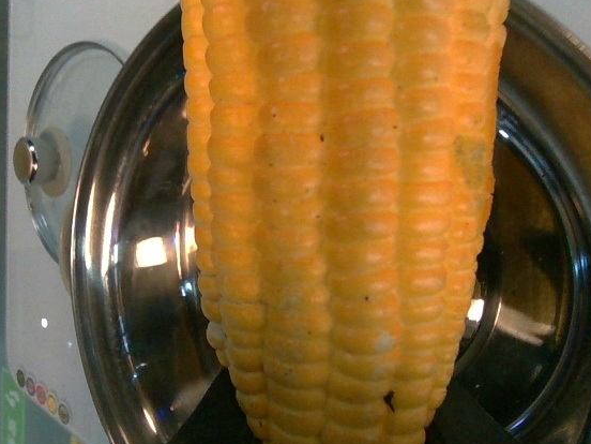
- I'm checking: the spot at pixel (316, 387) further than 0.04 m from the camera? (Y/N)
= Y.
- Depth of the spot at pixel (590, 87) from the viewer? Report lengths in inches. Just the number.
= 3.6
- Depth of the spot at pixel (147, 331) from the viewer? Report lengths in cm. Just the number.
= 22.6
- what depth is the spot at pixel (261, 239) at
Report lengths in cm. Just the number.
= 6.1
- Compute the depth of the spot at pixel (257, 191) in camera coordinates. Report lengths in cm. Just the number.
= 6.1
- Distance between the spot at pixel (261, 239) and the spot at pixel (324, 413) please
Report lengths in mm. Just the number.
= 27
